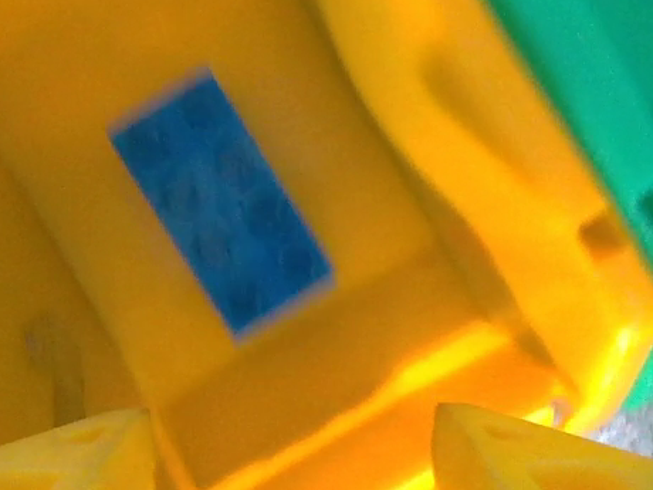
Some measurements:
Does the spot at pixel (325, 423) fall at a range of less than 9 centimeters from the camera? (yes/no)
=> No.
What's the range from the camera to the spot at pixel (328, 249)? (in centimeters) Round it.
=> The camera is 16 centimeters from the spot at pixel (328, 249).
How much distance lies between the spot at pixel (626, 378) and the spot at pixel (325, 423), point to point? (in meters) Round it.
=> They're about 0.09 meters apart.
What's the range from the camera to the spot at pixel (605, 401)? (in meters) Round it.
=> Around 0.11 meters.
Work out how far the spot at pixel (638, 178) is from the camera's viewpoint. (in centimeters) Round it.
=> Close to 9 centimeters.
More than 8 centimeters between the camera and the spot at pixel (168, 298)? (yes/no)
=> Yes.
